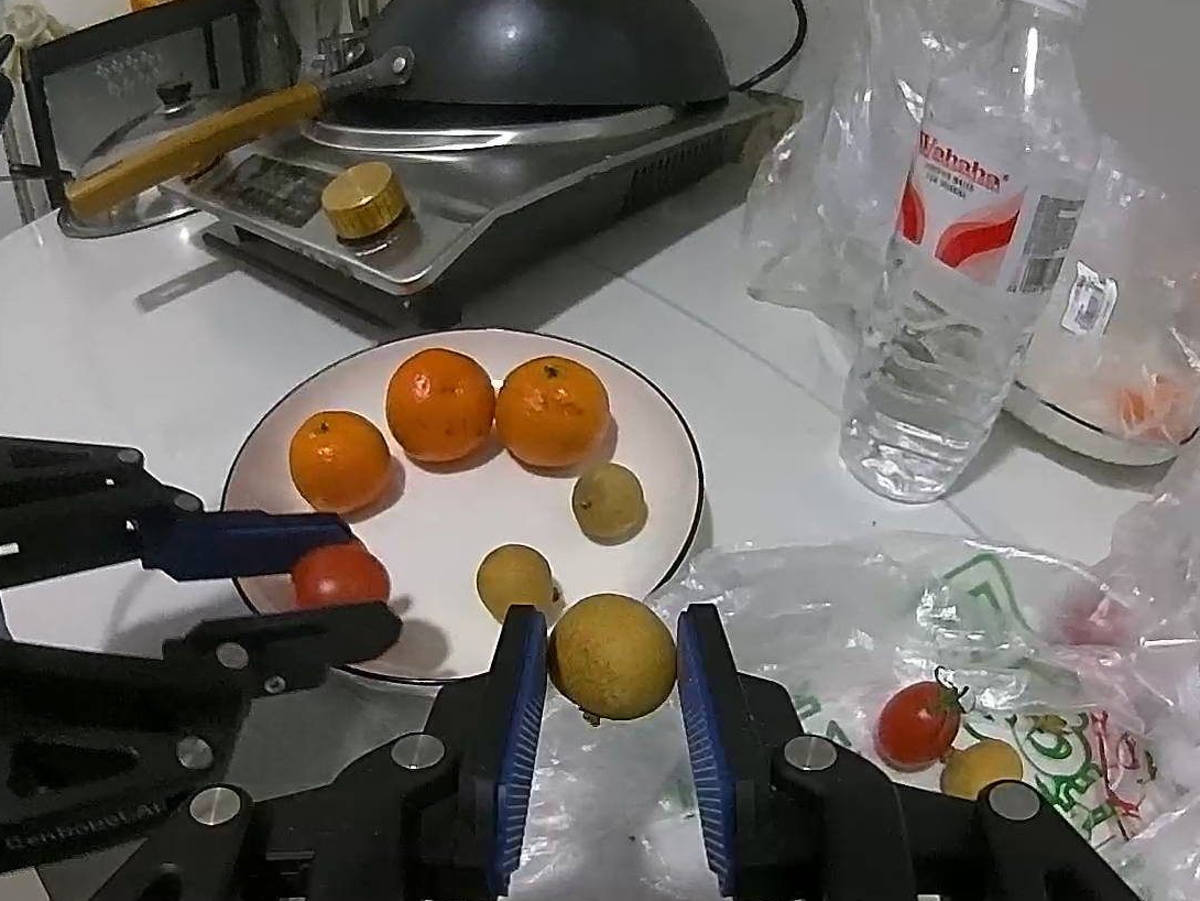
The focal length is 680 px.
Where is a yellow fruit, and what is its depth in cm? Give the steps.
Location: (615, 666)
Opposite edges: (610, 594), (614, 718)
Size in pixels = √((614 - 610)² + (718 - 594)²) = 124 px
Physical size ≈ 2.3 cm
Distance from the camera = focal length × physical size / size in pixels = 680 × 2.3 / 124 = 12.6 cm
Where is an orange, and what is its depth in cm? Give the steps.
Location: (438, 398)
Opposite edges: (426, 461), (452, 351)
Size in pixels = √((452 - 426)² + (461 - 351)²) = 113 px
Physical size ≈ 4.4 cm
Distance from the camera = focal length × physical size / size in pixels = 680 × 4.4 / 113 = 26.5 cm
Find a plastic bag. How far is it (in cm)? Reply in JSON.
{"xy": [1128, 354], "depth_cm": 26.4}
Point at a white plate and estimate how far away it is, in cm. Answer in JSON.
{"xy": [450, 517], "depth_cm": 25.3}
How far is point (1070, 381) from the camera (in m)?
0.28
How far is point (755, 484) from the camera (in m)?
0.29
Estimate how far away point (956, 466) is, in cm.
26.7
